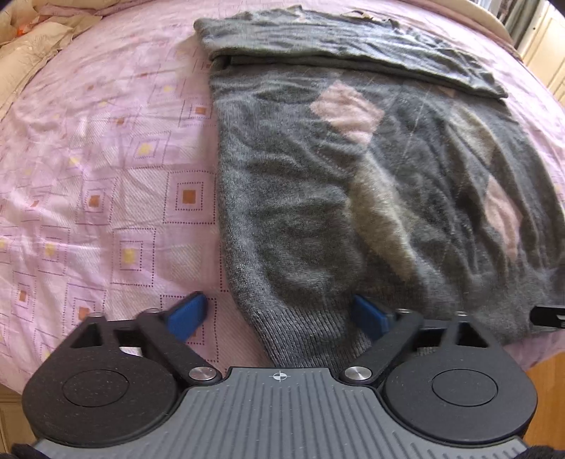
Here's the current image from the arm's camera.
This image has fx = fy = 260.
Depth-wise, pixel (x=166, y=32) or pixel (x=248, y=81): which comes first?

Pixel (x=248, y=81)

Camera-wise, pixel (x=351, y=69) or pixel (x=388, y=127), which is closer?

Pixel (x=388, y=127)

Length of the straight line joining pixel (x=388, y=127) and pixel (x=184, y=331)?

About 20.0 centimetres

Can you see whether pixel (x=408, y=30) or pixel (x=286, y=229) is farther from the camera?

Pixel (x=408, y=30)

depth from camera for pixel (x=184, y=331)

About 10.8 centimetres

